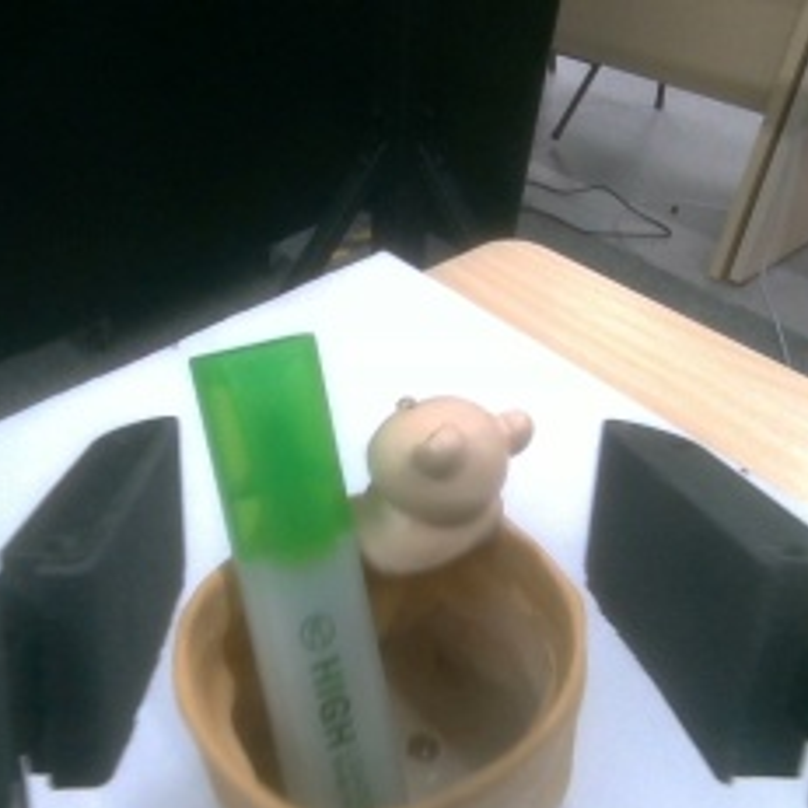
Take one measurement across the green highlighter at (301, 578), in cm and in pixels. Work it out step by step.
Real size ~ 2.4 cm
Endpoints: (241, 592), (361, 566)
Size in pixels = sqrt((361 - 241)**2 + (592 - 566)**2) = 123 px
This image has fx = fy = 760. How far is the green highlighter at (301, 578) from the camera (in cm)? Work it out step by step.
Depth = focal length * real size / size in pixels = 760 * 2.4 / 123 = 14.8 cm
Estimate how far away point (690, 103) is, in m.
2.159
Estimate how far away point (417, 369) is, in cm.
32.1
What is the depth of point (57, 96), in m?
1.016
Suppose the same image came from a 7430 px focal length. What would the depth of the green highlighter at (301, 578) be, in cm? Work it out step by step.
Depth = focal length * real size / size in pixels = 7430 * 2.4 / 123 = 145.0 cm
